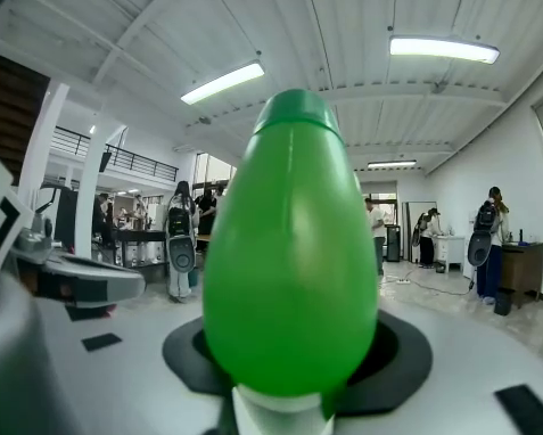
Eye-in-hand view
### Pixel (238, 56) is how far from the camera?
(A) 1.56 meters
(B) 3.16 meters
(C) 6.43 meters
A

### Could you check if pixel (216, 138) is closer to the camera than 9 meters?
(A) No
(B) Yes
B

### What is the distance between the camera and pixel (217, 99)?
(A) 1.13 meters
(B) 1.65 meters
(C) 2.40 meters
C

